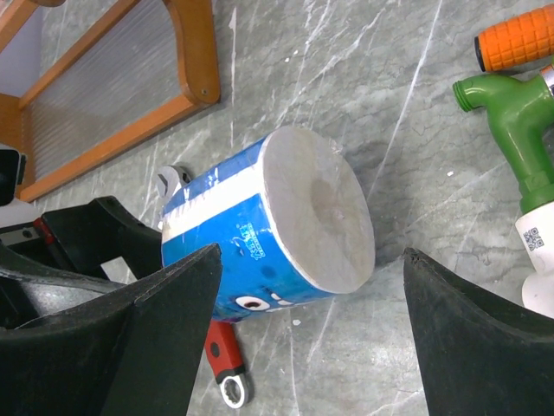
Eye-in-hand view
distance from fingertips to the roll at pixel (274, 205) = 0.052 m
lateral move to align with the orange handle at pixel (529, 36) = Right by 0.117 m
end effector approach distance the orange handle at pixel (529, 36) = 0.119 m
